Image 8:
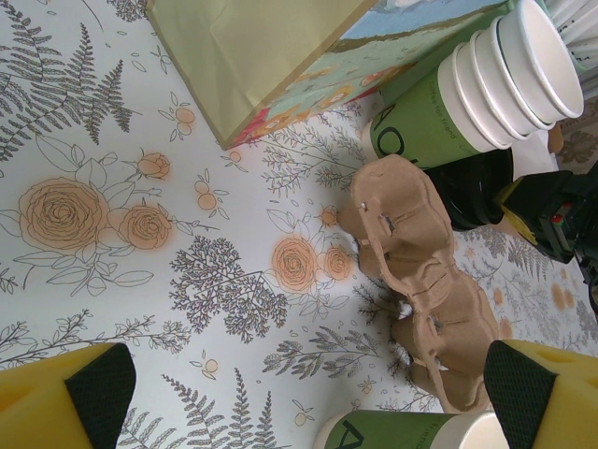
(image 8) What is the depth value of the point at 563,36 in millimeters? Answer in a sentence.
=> From where the picture was taken, the point at 563,36 is about 276 millimeters away.
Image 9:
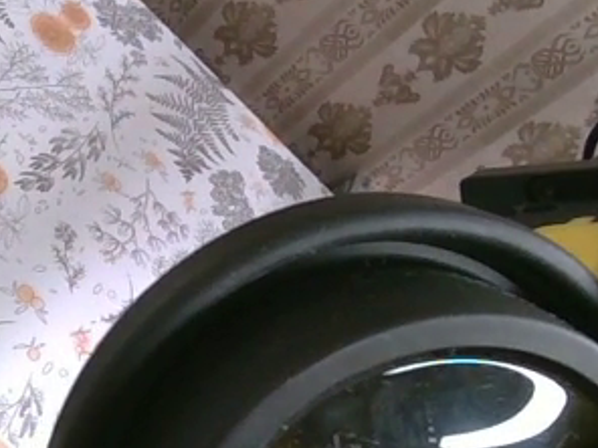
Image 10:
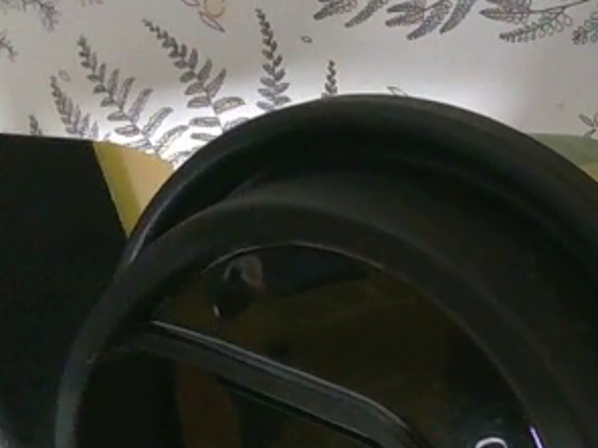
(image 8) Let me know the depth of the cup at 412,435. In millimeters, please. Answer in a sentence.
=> The cup at 412,435 has a depth from the camera of 187 millimeters.
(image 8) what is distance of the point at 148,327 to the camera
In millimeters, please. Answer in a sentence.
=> In camera coordinates, the point at 148,327 has a depth of 200 millimeters.
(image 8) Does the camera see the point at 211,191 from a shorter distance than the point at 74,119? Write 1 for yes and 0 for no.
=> 0
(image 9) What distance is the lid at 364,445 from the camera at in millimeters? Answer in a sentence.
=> The lid at 364,445 sits 89 millimeters from the camera.
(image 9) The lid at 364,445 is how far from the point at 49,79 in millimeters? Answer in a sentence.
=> The point at 49,79 and the lid at 364,445 sit about 575 millimeters from each other.
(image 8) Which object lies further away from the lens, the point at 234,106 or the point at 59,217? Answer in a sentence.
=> Looking at the point at 234,106 and the point at 59,217, the one further back is the point at 234,106.
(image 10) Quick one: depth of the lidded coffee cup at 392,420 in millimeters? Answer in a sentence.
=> The depth of the lidded coffee cup at 392,420 is 83 millimeters.
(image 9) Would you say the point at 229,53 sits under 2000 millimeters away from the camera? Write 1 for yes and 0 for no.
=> 1
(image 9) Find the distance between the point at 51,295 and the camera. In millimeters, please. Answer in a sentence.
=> The range from the camera to the point at 51,295 is 502 millimeters.
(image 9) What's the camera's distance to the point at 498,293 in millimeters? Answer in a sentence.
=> The camera sees the point at 498,293 at a depth of 91 millimeters.
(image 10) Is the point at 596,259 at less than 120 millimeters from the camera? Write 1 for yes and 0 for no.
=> 1
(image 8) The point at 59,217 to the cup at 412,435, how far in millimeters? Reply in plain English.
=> Straight-line distance, the point at 59,217 to the cup at 412,435: 216 millimeters.
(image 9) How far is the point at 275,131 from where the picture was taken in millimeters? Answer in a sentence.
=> From the lens, the point at 275,131 is about 881 millimeters away.
